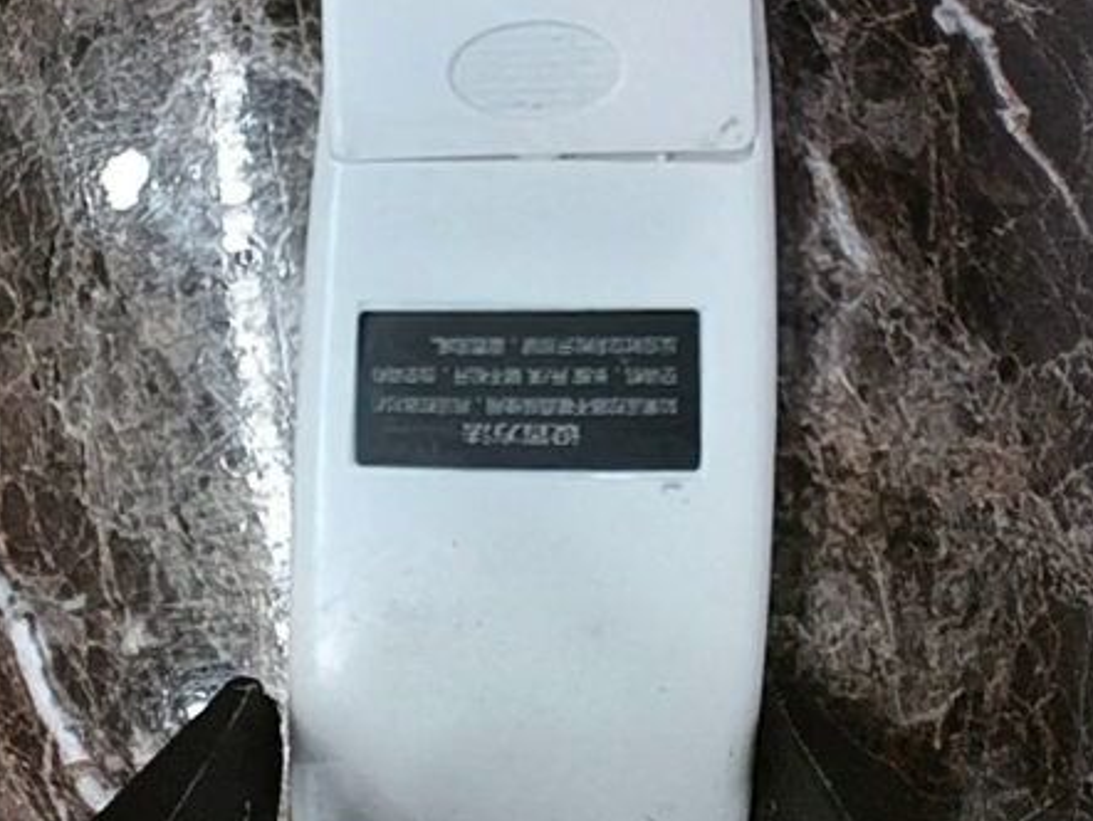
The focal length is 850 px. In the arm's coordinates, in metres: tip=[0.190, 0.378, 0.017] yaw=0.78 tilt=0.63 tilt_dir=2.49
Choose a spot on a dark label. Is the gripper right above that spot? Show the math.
Dark label: at (545, 391)
Where the gripper would land: (511, 727)
Offset right in the picture ≈ 0.005 m
Offset up in the picture ≈ 0.041 m
Picture right, in the arm's axes = (cos(yaw), sin(yaw)) = (cos(0.78), sin(0.78)) = (0.711, 0.703)
Picture up, in the arm's axes = (-sin(yaw), cos(yaw)) = (-0.703, 0.711)
Move = offset right × picture right + offset up × picture up = 0.005 × (0.711, 0.703) + 0.041 × (-0.703, 0.711) = (-0.025, 0.033) m
Goal = tip + move = (0.190, 0.378) + (-0.025, 0.033) = (0.165, 0.411) m
Length of the move = √((-0.025)² + 0.033²) = 0.041 m
Lined up (within 0.02 m)? 0.041 ≥ 0.02, so no
